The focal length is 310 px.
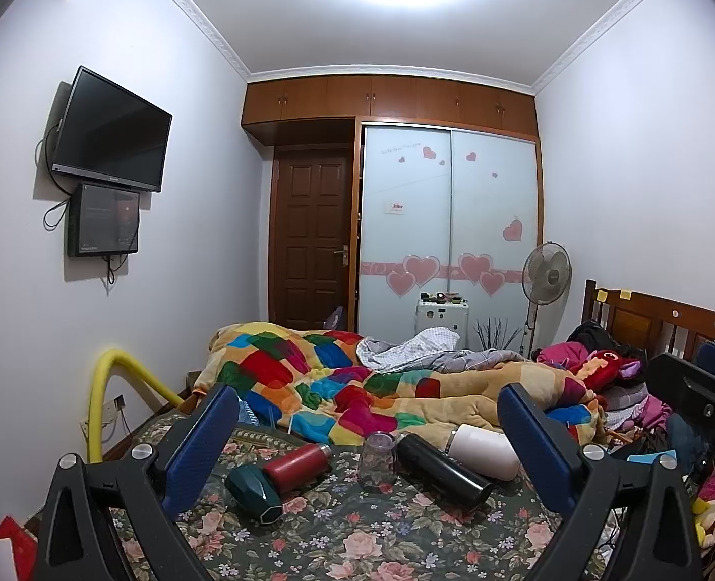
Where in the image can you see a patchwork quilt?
(347, 381)

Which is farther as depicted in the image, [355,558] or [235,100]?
[235,100]

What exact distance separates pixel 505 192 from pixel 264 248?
7.678 ft

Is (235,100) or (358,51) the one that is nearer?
(358,51)

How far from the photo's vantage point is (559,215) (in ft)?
6.414

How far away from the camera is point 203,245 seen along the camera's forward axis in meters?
1.997

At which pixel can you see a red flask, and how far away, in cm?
(297, 466), 46.0 cm

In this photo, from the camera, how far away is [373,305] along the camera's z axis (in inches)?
96.47

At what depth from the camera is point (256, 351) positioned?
101.6 centimetres

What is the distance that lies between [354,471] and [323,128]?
2.700 metres

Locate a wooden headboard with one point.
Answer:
(670, 326)

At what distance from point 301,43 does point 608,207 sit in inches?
94.59

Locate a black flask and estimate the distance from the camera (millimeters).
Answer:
(443,469), 430 millimeters

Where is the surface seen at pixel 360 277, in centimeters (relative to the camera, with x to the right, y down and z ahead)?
(2.2, -10.5, 243.7)

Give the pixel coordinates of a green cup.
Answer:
(254,492)

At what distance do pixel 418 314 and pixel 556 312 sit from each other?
109.3cm

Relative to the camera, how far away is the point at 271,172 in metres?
2.988

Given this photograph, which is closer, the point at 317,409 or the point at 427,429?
the point at 427,429

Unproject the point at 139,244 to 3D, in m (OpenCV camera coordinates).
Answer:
(-1.128, -0.241, 1.302)

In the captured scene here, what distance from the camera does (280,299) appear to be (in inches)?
123.73

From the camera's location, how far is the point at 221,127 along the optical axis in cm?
199.5

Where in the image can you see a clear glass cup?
(377, 458)

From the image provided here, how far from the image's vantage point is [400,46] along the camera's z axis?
1810 millimetres
